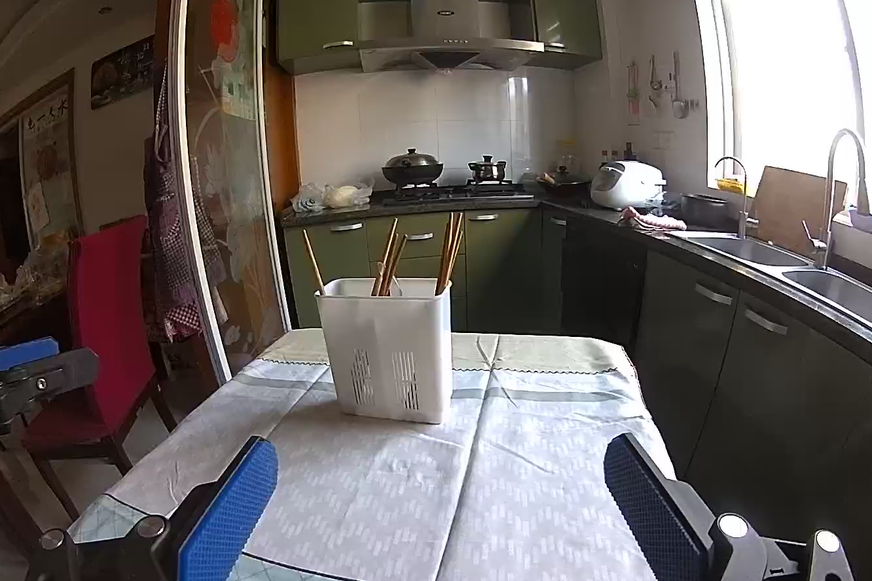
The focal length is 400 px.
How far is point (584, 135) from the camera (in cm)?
209.6
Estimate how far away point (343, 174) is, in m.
2.190
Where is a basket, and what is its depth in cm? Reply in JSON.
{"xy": [386, 346], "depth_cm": 42.3}
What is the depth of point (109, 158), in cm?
190.4
